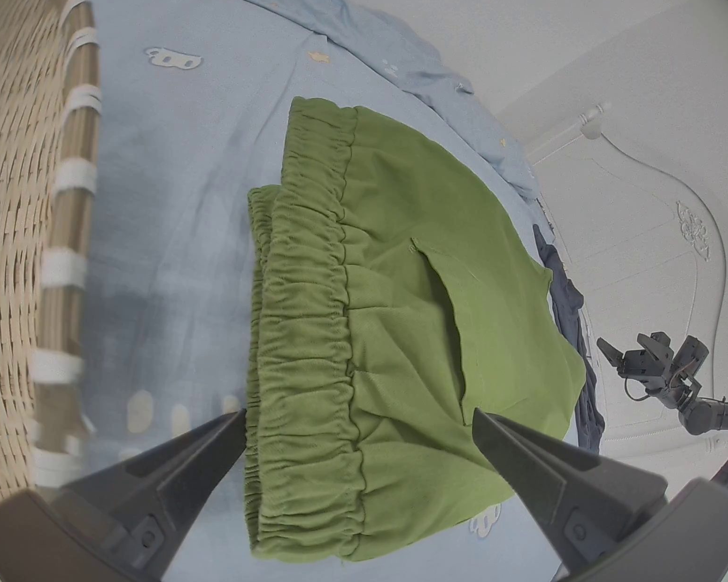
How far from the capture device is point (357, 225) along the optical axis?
0.112 metres

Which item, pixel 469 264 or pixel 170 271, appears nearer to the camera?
pixel 170 271

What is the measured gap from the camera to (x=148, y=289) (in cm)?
7.4

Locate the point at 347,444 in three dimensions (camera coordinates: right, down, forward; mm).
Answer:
(-5, 49, 69)

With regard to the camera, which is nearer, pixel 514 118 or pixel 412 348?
pixel 412 348

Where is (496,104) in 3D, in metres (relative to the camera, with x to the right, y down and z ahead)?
(0.847, -1.202, 1.213)

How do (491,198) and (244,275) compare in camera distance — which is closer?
(244,275)

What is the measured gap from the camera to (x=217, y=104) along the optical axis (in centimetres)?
12.1

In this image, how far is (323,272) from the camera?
83 millimetres

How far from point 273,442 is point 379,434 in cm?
3.6

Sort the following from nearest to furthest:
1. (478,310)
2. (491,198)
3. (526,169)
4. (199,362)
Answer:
1. (199,362)
2. (478,310)
3. (491,198)
4. (526,169)

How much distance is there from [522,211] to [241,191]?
0.700m

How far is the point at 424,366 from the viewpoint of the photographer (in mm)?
98

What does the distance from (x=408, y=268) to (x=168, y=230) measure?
119 mm

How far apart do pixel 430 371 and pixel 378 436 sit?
37 mm

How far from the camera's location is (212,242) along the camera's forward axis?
0.097 metres

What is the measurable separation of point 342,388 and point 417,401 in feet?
0.106

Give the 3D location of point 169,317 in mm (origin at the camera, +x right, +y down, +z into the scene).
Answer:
(-73, 10, 76)

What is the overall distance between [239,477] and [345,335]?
0.068 meters

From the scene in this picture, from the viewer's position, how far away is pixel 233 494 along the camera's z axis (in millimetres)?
67

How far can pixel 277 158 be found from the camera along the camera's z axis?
136 mm

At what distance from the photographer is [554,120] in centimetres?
93.2

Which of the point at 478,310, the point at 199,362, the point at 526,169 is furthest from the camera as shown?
the point at 526,169
